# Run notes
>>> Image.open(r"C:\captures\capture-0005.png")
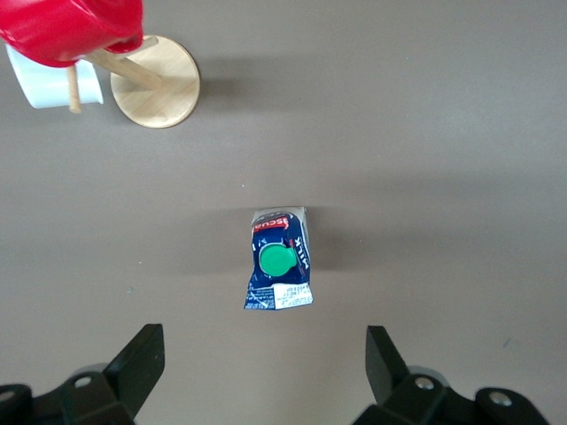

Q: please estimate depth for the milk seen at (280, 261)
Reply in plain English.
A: About 13.4 inches from the camera.
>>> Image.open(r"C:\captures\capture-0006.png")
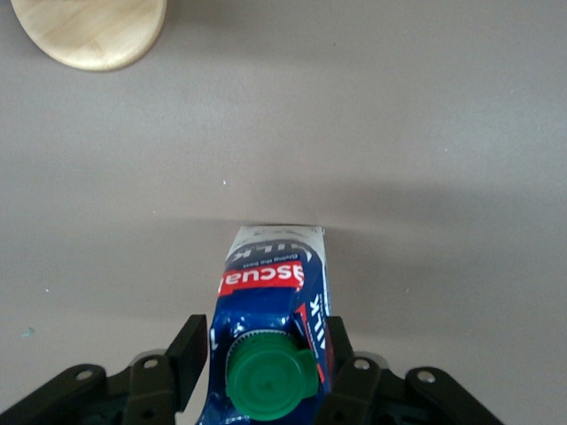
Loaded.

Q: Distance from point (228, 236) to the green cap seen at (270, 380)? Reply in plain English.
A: Roughly 8.0 inches in a straight line.
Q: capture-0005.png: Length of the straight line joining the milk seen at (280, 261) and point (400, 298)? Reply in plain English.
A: roughly 11.8 inches
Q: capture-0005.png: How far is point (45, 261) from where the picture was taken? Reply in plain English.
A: About 21.6 inches.
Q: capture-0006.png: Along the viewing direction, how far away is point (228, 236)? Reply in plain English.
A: Point (228, 236) sits about 12.7 inches away.
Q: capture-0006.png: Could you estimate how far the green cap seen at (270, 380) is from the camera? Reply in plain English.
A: Close to 5.1 inches.
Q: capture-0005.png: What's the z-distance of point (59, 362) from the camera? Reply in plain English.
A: Depth: 23.0 inches.
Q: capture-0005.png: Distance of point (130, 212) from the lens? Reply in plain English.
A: It's about 20.9 inches away.
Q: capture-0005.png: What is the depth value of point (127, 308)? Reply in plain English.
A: Around 22.2 inches.
